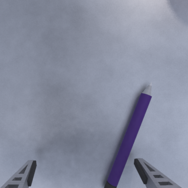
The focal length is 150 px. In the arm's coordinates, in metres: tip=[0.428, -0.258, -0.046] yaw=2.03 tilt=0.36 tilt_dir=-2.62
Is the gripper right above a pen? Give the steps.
Pen: at (128, 141)
Spot straight below the gripper: (84, 157)
Offset right in the picture ≈ 0.038 m
Offset up in the picture ≈ 0.017 m
Picture right, in the arm's axes = (cos(yaw), sin(yaw)) = (cos(2.03), sin(2.03)) = (-0.443, 0.896)
Picture up, in the arm's axes = (-sin(yaw), cos(yaw)) = (-0.896, -0.443)
Move = offset right × picture right + offset up × picture up = 0.038 × (-0.443, 0.896) + 0.017 × (-0.896, -0.443) = (-0.032, 0.027) m
Goal = tip + move = (0.428, -0.258) + (-0.032, 0.027) = (0.396, -0.231) m
Length of the move = √((-0.032)² + 0.027²) = 0.042 m
Lined up (within 0.02 m)? 0.042 ≥ 0.02, so no
